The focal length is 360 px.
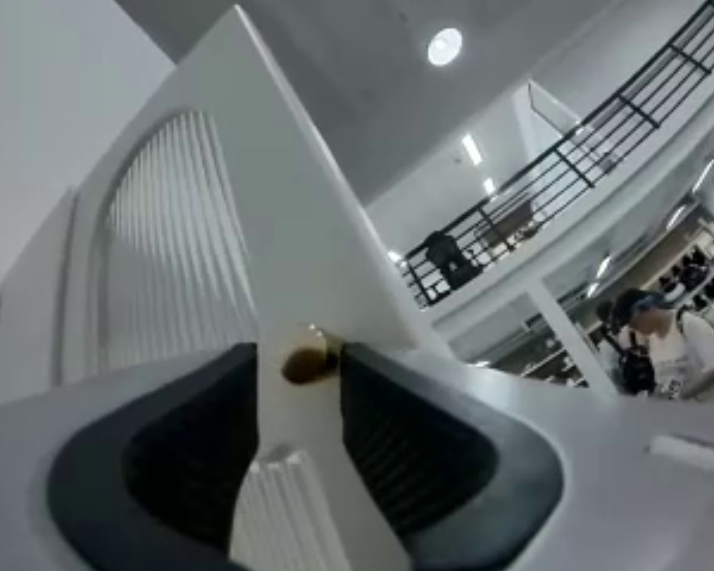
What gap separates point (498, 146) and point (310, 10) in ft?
13.051

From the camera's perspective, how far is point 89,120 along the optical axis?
702 mm

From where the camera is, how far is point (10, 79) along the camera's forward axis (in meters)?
0.497

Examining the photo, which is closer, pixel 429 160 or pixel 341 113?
pixel 341 113

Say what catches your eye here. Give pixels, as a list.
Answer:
- door [258,191]
- small brass knob [310,362]

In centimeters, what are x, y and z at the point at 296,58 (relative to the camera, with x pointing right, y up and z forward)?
(-73.5, 288.4, 391.9)

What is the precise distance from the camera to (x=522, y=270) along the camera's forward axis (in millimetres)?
4249

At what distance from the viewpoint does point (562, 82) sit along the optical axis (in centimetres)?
472.3

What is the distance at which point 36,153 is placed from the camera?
52.1cm

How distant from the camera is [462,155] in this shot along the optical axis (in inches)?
225.07

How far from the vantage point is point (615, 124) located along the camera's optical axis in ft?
13.469

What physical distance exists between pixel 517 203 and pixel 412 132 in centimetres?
199.6

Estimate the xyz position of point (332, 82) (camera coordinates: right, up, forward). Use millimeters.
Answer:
(-292, 2759, 4366)

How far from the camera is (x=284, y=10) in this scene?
3.360 metres

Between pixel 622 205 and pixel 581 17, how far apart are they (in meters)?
3.576

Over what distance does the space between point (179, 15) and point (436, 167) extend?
175.80 inches

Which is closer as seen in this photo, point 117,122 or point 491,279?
point 117,122
